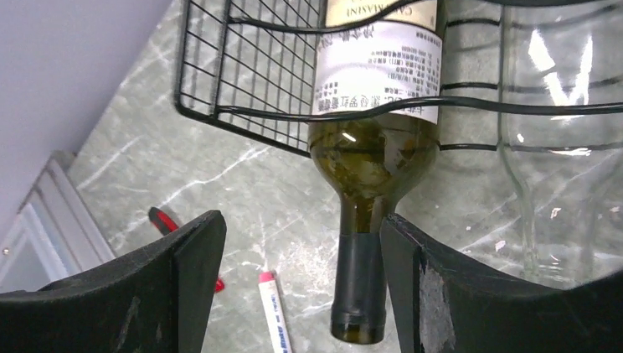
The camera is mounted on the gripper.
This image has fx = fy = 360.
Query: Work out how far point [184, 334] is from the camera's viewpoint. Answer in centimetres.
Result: 10.8
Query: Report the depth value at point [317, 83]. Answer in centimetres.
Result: 19.4
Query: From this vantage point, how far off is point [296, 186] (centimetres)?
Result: 28.3
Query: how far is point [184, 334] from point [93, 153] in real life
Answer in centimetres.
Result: 36.2
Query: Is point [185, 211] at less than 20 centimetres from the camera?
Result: no
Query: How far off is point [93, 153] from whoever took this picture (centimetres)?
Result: 40.0
